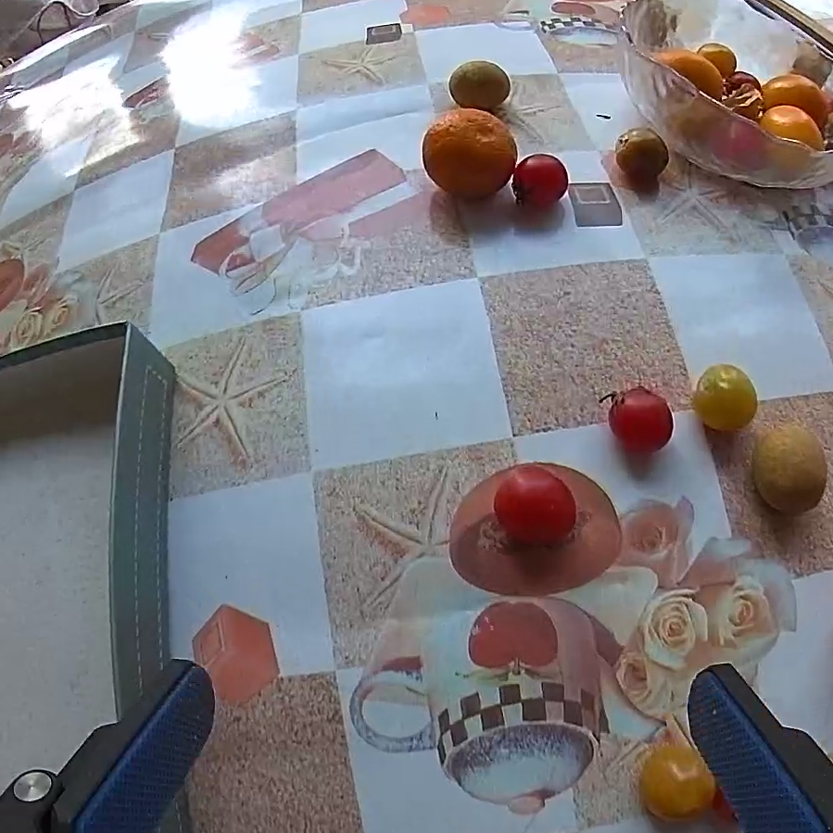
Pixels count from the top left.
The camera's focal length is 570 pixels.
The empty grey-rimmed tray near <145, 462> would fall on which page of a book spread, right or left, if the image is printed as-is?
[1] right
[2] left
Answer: 2
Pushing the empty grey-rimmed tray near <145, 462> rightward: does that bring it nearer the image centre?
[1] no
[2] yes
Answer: 2
